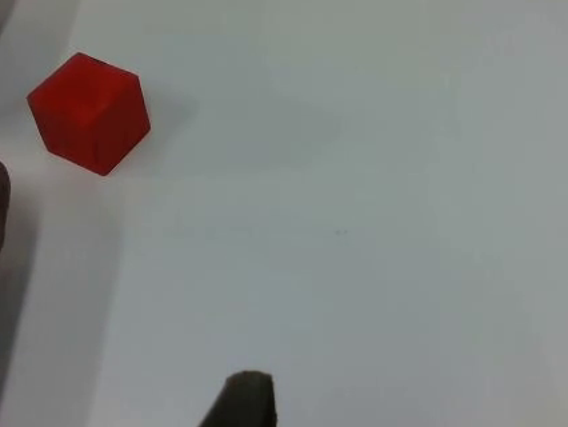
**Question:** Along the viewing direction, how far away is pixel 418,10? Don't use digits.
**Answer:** Sixty-two centimetres.

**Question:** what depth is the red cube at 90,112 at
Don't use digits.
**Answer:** Fifty centimetres.

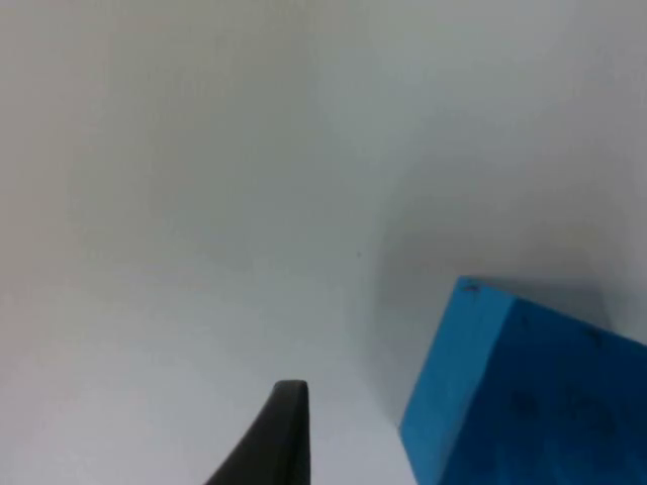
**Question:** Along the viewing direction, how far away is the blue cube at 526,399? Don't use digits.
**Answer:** Thirteen centimetres.

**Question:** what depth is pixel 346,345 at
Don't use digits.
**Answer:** Eighteen centimetres.

